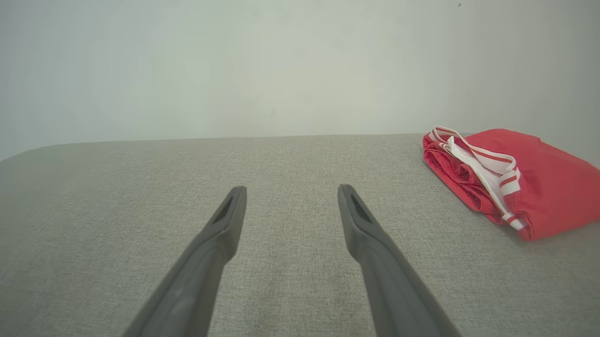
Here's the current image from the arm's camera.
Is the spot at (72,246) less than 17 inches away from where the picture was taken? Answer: Yes
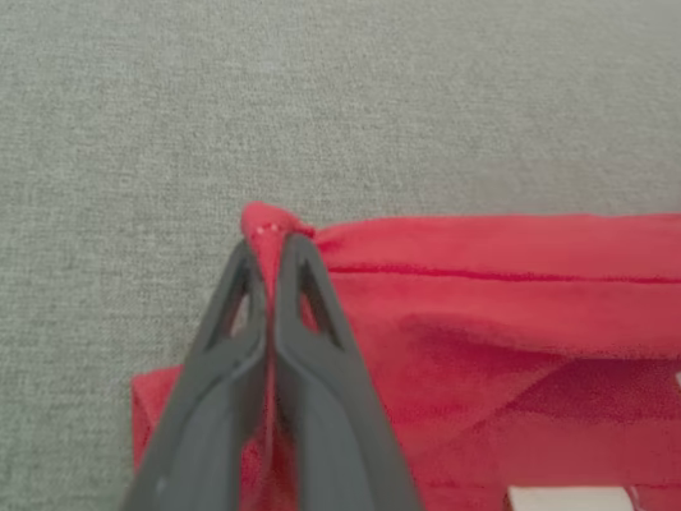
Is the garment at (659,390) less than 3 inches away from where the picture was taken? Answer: No
